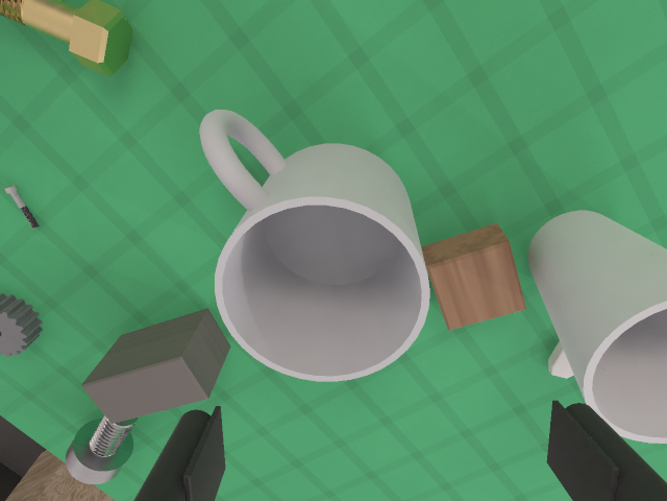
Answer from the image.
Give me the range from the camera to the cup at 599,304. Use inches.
Approximately 6.4 inches
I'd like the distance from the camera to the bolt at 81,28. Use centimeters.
Approximately 18.4 centimeters
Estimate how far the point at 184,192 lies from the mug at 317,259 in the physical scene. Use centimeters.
Approximately 7.9 centimeters
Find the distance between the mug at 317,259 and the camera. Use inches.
Approximately 9.8 inches
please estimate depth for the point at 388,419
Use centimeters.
Approximately 30.2 centimeters
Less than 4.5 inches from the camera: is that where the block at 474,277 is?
No
